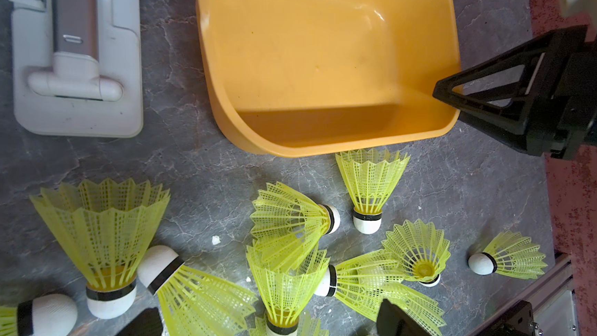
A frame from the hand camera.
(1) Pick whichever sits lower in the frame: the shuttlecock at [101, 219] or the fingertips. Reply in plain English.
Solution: The fingertips are lower in the frame.
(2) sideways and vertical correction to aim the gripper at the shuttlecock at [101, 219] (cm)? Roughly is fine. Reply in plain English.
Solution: Correction is 8 centimeters left and 2 centimeters up.
